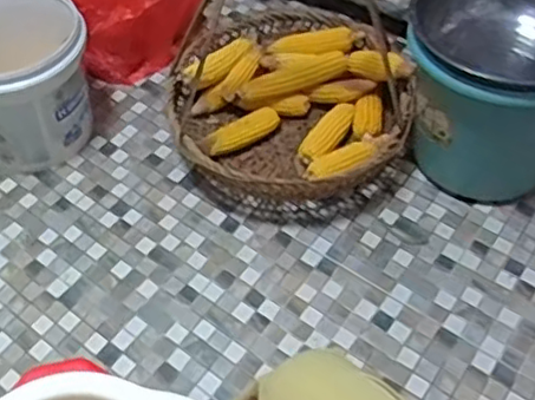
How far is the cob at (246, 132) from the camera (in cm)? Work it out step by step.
Endpoints: (205, 151), (279, 116)
Actual size ≈ 15.1 cm
Size in pixels = √((279 - 205)² + (151 - 116)²) = 82 px
Focal length ≈ 720 px
Depth = focal length · actual size / size in pixels = 720 · 15.1 / 82 = 132.6 cm
